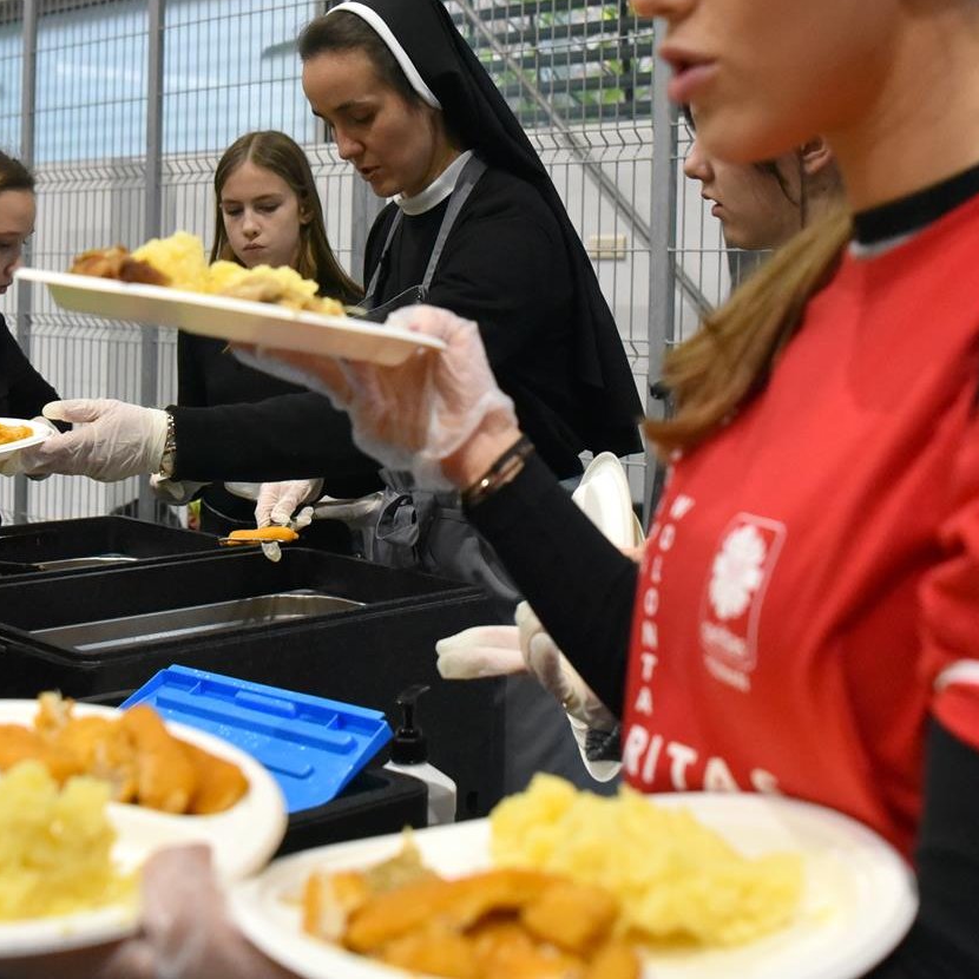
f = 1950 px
What depth does the camera see the stainless steel food tray at (194, 622) at?
=> It's about 183 centimetres away.
What is the depth value of the surface at (300, 656)?
=> About 151 centimetres.
Which has the larger distance to the camera, the surface at (872, 116) or the surface at (142, 439)?
=> The surface at (142, 439) lies farther out.
Is it the white latex glove at (164, 933) or the surface at (328, 448) that's farther from the camera?
=> The surface at (328, 448).
distance the white latex glove at (164, 933) and the stainless steel food tray at (194, 622)
=> Estimated: 104 centimetres.
Length of the straight line joining the surface at (300, 656) and the surface at (142, 439)?
=> My estimate is 68 centimetres.
